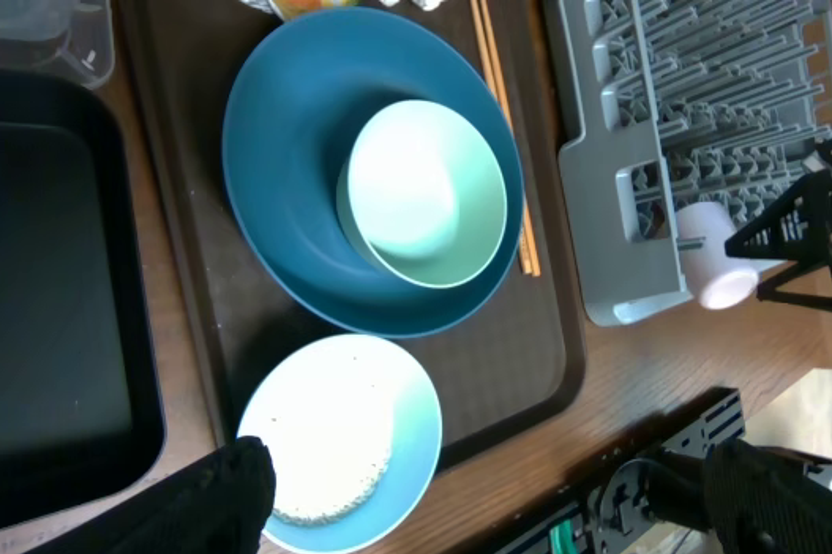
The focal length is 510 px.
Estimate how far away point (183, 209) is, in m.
0.28
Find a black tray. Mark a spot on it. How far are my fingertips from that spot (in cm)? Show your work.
Where the fingertips would meet: pixel (484, 465), depth ≈ 9.5 cm
Black tray: pixel (71, 431), depth ≈ 24.3 cm
Forward = object depth - fingertip depth = 24.3 - 9.5 = 14.8 cm
Right of the fingertips ≈ -19.9 cm
Down from the fingertips ≈ 3.7 cm
Distance = √(forward² + right² + down²) = √(14.8² + (-19.9)² + 3.7²) = 25.1 cm
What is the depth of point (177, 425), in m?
0.27
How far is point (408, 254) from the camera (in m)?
0.36
